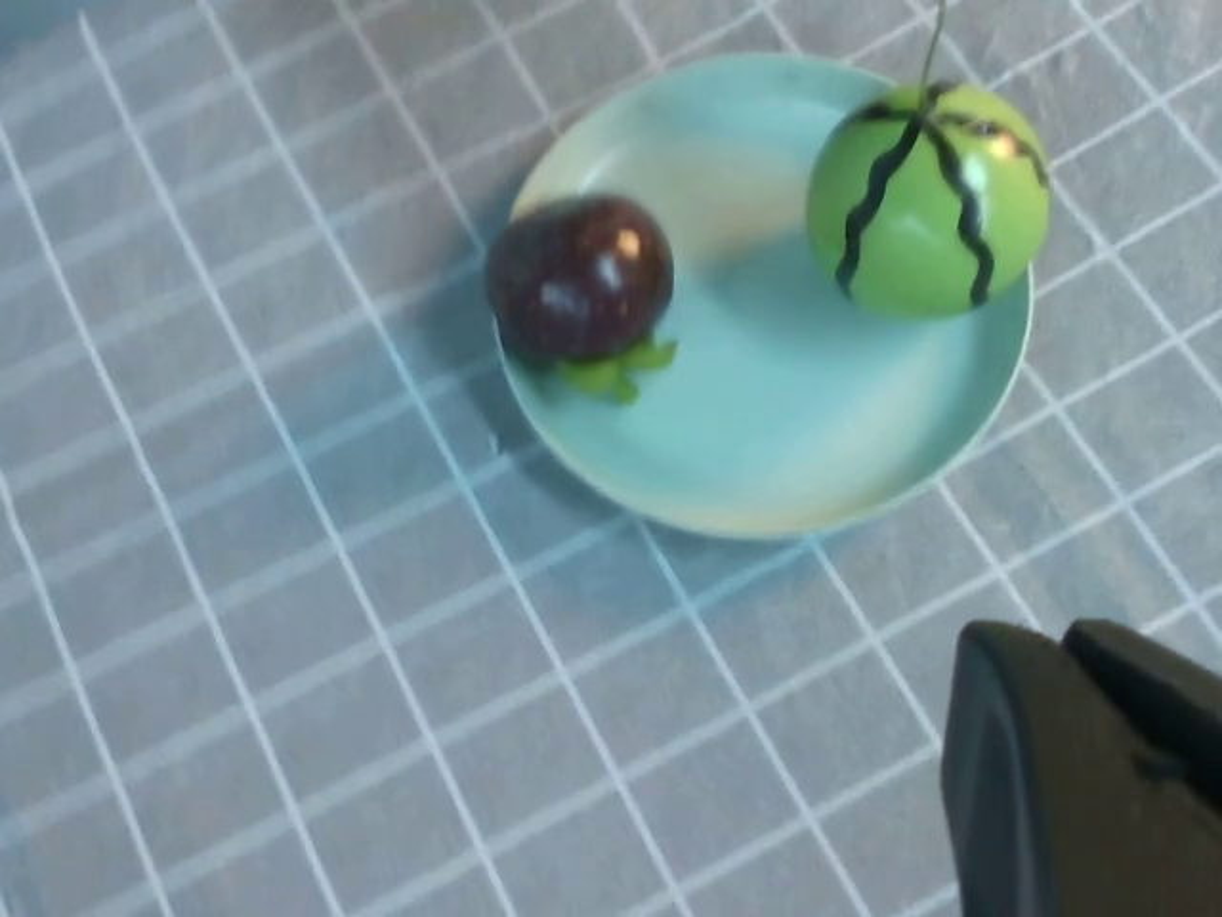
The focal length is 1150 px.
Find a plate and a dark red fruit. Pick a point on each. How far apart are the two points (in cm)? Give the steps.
Plate: pixel (804, 411), depth ≈ 43.0 cm
Dark red fruit: pixel (579, 276), depth ≈ 41.4 cm
Gap in the image plane ≈ 9.7 cm
Depth gap = 43.0 - 41.4 = 1.6 cm
Straight-line distance = √(gap in the image plane² + depth gap²) = √(9.7² + 1.6²) = 9.8 cm
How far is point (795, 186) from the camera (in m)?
0.459
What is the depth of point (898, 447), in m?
0.420
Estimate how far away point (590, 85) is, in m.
0.485
